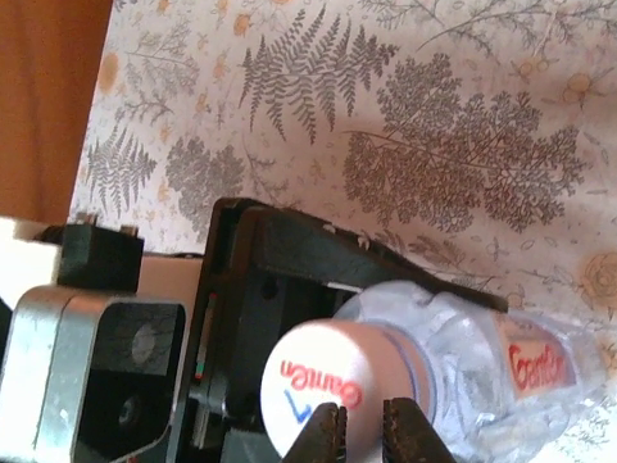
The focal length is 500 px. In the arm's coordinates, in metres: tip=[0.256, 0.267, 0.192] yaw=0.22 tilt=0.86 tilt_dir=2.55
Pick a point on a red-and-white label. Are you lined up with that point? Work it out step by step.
Red-and-white label: pixel (304, 377)
Going straight down, the gripper lands at: (366, 424)
Offset right in the image ≈ -0.014 m
Offset up in the image ≈ 0.008 m
Image right, in the arm's axes = (cos(yaw), sin(yaw)) = (cos(0.22), sin(0.22)) = (0.976, 0.218)
Image up, in the arm's axes = (-sin(yaw), cos(yaw)) = (-0.218, 0.976)
Move = offset right * image right + offset up * image up = -0.014 * (0.976, 0.218) + 0.008 * (-0.218, 0.976) = (-0.015, 0.005) m
Goal = tip + move = (0.256, 0.267) + (-0.015, 0.005) = (0.241, 0.272) m
Distance to move = sqrt((-0.015)^2 + 0.005^2) = 0.016 m
Lined up (within 0.02 m)? 0.016 < 0.02, so yes
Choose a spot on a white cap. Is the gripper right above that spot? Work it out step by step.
White cap: pixel (352, 364)
Going straight down, the gripper lands at: (366, 424)
Offset right in the image ≈ -0.004 m
Offset up in the image ≈ 0.011 m
Image right, in the arm's axes = (cos(yaw), sin(yaw)) = (cos(0.22), sin(0.22)) = (0.976, 0.218)
Image up, in the arm's axes = (-sin(yaw), cos(yaw)) = (-0.218, 0.976)
Move = offset right * image right + offset up * image up = -0.004 * (0.976, 0.218) + 0.011 * (-0.218, 0.976) = (-0.006, 0.010) m
Goal = tip + move = (0.256, 0.267) + (-0.006, 0.010) = (0.250, 0.277) m
Distance to move = sqrt((-0.006)^2 + 0.010^2) = 0.012 m
Lined up (within 0.02 m)? 0.012 < 0.02, so yes
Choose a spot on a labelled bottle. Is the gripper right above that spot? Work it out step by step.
Labelled bottle: pixel (500, 384)
Going straight down, the gripper lands at: (366, 424)
Offset right in the image ≈ 0.012 m
Offset up in the image ≈ 0.005 m
Image right, in the arm's axes = (cos(yaw), sin(yaw)) = (cos(0.22), sin(0.22)) = (0.976, 0.218)
Image up, in the arm's axes = (-sin(yaw), cos(yaw)) = (-0.218, 0.976)
Move = offset right * image right + offset up * image up = 0.012 * (0.976, 0.218) + 0.005 * (-0.218, 0.976) = (0.011, 0.007) m
Goal = tip + move = (0.256, 0.267) + (0.011, 0.007) = (0.267, 0.274) m
Distance to move = sqrt(0.011^2 + 0.007^2) = 0.013 m
Lined up (within 0.02 m)? 0.013 < 0.02, so yes
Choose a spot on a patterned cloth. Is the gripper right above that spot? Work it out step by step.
Patterned cloth: pixel (535, 117)
Going straight down, the gripper lands at: (366, 424)
Offset right in the image ≈ -0.024 m (measured parallel to the ground, though from here the point appears right of the landing spot)
Offset up in the image ≈ 0.122 m
Image right, in the arm's axes = (cos(yaw), sin(yaw)) = (cos(0.22), sin(0.22)) = (0.976, 0.218)
Image up, in the arm's axes = (-sin(yaw), cos(yaw)) = (-0.218, 0.976)
Move = offset right * image right + offset up * image up = -0.024 * (0.976, 0.218) + 0.122 * (-0.218, 0.976) = (-0.050, 0.114) m
Goal = tip + move = (0.256, 0.267) + (-0.050, 0.114) = (0.206, 0.381) m
Distance to move = sqrt((-0.050)^2 + 0.114^2) = 0.124 m
Lined up (within 0.02 m)? 0.124 >= 0.02, so no
